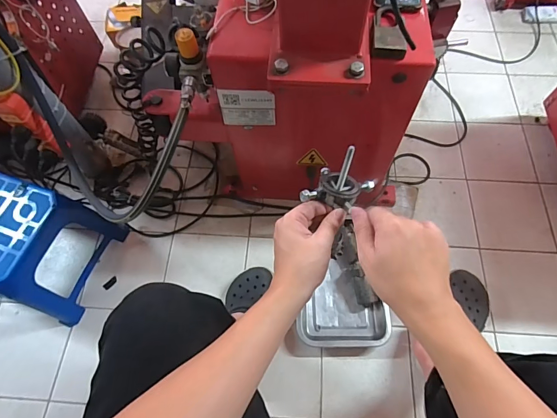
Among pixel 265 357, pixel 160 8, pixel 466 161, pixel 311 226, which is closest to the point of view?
pixel 265 357

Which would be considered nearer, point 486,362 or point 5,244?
point 486,362

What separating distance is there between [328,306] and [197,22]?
2.275 feet

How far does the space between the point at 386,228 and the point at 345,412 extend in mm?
652

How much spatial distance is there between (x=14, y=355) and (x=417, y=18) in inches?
45.13

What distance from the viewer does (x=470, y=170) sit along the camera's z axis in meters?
1.063

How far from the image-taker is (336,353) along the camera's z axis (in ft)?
2.904

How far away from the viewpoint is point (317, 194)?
0.428 meters

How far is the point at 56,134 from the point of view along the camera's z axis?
2.643ft

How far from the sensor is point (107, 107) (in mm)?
1213

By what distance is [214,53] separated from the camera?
558 millimetres

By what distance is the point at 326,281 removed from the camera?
93.7cm

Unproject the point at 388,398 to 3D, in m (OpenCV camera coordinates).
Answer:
(0.243, 0.416, 0.846)

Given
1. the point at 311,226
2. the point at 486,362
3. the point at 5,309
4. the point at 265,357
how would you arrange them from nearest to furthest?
1. the point at 486,362
2. the point at 265,357
3. the point at 311,226
4. the point at 5,309

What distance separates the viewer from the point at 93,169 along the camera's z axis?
3.317 feet

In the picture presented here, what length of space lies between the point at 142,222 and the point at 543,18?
62.30 inches

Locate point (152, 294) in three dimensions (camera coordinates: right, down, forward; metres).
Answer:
(-0.129, 0.087, 0.388)

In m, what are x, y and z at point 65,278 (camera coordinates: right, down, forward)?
(-0.569, 0.181, 1.007)

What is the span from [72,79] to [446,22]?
1.123 metres

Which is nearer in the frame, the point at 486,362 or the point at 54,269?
the point at 486,362

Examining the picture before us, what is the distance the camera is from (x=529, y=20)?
1.311m

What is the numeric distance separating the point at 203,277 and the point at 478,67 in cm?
114.3
